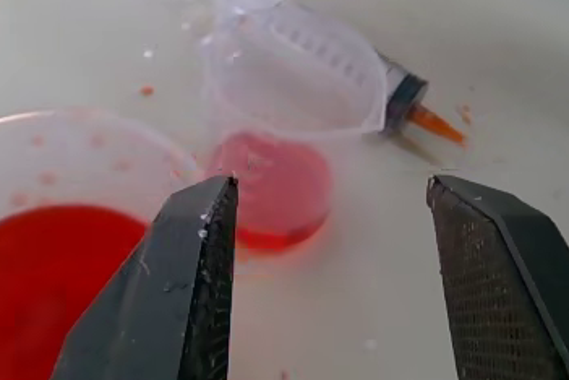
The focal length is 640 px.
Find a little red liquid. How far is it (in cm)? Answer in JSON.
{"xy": [261, 168], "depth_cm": 29.2}
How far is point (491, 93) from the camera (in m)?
0.40
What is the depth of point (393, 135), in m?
0.36
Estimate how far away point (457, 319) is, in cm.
9.3
